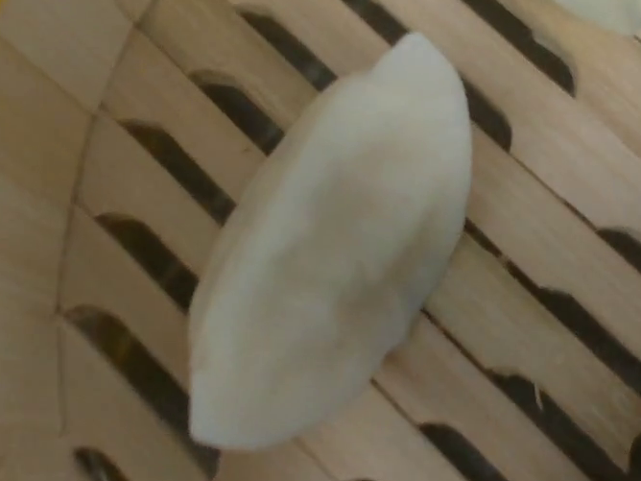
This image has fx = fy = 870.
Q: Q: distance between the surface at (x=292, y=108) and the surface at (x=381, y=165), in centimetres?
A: 3.0 centimetres
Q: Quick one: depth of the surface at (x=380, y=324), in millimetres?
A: 136 millimetres
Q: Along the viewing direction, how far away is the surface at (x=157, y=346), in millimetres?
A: 150 millimetres
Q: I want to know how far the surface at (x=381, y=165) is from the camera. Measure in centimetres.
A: 13.4 centimetres
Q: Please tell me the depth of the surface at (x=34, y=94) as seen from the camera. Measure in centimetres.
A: 14.7 centimetres
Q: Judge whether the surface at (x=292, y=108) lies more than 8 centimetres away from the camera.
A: yes
